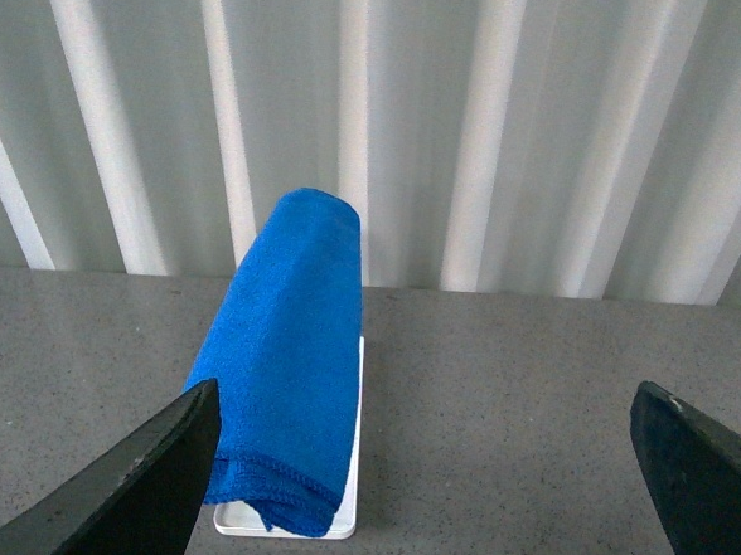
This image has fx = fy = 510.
Estimate the left/right move needed to align the gripper with the bright royal-blue fuzzy towel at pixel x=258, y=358.
Maybe 0.073 m left.
Compute the distance along the gripper's forward axis from the finger tips to the bright royal-blue fuzzy towel.
The bright royal-blue fuzzy towel is 0.147 m ahead.
